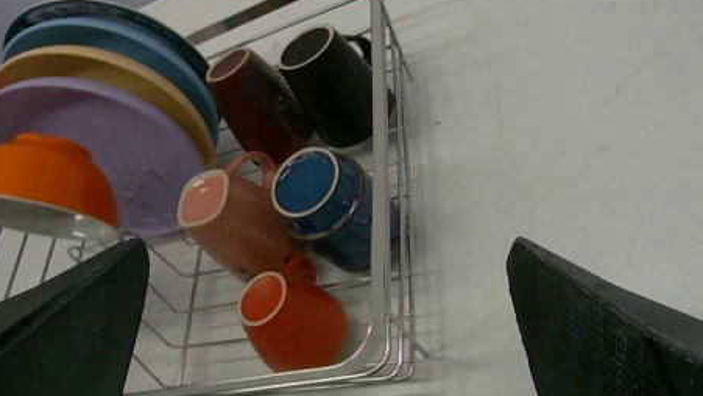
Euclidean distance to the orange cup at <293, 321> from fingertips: 24.6 cm
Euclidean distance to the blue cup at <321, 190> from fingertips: 22.8 cm
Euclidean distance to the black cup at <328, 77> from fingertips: 30.6 cm
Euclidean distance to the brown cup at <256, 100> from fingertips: 34.1 cm
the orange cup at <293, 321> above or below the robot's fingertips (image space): below
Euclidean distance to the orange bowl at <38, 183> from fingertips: 30.9 cm
